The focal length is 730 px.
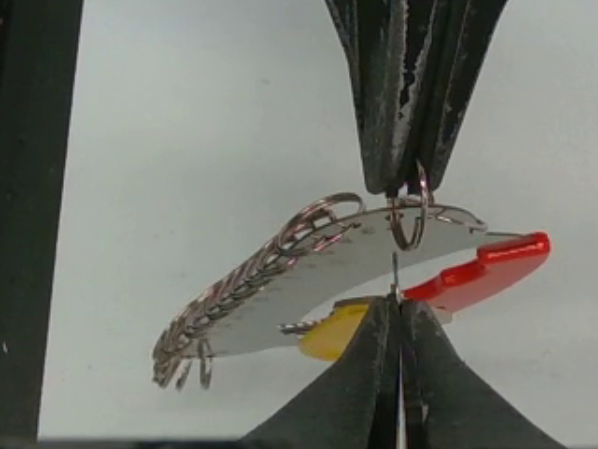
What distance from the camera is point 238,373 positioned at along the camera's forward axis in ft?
1.18

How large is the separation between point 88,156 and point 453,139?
0.897 feet

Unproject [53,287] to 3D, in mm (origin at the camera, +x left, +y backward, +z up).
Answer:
(112, -357, -29)

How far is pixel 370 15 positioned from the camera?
0.437ft

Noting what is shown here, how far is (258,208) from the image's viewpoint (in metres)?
0.39

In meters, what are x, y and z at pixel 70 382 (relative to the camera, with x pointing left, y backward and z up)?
(0.101, -0.343, -0.071)

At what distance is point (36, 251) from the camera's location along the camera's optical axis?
36.1 centimetres

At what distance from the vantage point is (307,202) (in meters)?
0.40

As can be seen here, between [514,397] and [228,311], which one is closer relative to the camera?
[228,311]

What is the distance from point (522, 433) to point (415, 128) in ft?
0.24

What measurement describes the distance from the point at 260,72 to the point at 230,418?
18.7cm

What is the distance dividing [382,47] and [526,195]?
320 millimetres

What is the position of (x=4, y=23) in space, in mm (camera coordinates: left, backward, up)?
(148, -396, 102)

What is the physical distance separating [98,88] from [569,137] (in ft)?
0.92

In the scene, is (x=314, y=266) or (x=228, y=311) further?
(x=228, y=311)

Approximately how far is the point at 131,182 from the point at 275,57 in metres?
0.11

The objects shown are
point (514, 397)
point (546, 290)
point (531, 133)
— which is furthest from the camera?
point (531, 133)

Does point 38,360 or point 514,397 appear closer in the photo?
point 38,360

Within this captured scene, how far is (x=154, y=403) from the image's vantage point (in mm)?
346

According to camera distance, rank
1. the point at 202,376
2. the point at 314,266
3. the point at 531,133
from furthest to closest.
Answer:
the point at 531,133, the point at 202,376, the point at 314,266

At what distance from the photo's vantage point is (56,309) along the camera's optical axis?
35.2cm

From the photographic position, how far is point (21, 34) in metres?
0.40

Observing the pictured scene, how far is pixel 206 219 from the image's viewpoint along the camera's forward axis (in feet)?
1.25
